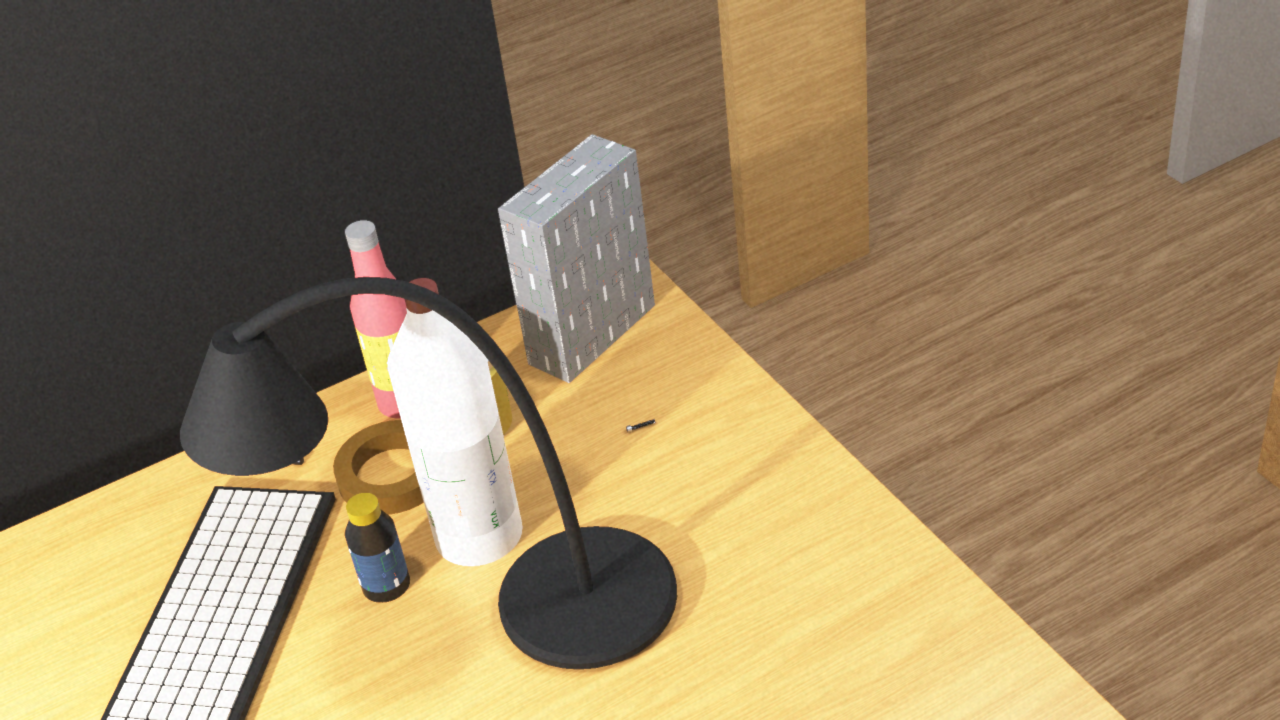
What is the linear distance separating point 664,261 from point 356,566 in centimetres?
186.9

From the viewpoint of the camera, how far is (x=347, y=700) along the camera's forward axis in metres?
1.530

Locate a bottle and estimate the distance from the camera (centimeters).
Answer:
(454, 437), 152.5 centimeters

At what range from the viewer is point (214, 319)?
2.169 metres

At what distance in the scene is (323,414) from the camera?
1350 mm

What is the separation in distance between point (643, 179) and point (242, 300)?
1.559 meters

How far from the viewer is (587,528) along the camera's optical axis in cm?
163.5

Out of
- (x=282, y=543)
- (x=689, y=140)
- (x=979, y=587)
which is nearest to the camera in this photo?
(x=979, y=587)

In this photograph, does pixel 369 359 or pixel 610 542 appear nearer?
pixel 610 542

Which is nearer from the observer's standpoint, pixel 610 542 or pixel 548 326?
pixel 610 542

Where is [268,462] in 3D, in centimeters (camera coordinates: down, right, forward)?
(7.9, -28.8, 130.6)

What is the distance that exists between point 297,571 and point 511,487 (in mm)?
225

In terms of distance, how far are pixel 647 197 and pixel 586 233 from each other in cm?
182.6

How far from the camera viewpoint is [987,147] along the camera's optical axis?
11.720ft

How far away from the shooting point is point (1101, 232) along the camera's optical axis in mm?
3319

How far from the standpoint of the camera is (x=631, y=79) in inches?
154.27

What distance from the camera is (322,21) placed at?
2018 millimetres

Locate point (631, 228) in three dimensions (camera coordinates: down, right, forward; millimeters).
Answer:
(-141, -9, 1814)
